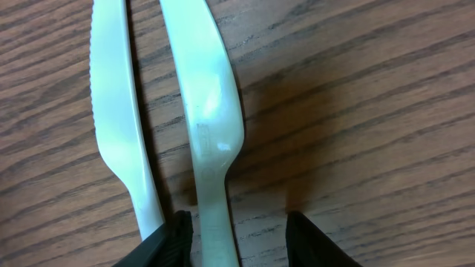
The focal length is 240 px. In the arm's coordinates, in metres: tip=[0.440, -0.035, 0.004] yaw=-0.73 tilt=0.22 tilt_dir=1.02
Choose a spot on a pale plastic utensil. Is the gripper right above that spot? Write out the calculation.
Pale plastic utensil: pixel (119, 136)
Spot straight below the gripper: (235, 208)
Gap right in the image ≈ -0.047 m
Gap up in the image ≈ 0.032 m
Image right, in the arm's axes = (cos(yaw), sin(yaw)) = (cos(-0.73), sin(-0.73)) = (0.745, -0.667)
Image up, in the arm's axes = (-sin(yaw), cos(yaw)) = (0.667, 0.745)
Move = gap right × image right + gap up × image up = -0.047 × (0.745, -0.667) + 0.032 × (0.667, 0.745) = (-0.014, 0.055) m
Target = tip + move = (0.440, -0.035) + (-0.014, 0.055) = (0.426, 0.020) m
Distance to move = √((-0.014)² + 0.055²) = 0.057 m
Lined up (within 0.02 m)? 0.057 ≥ 0.02, so no
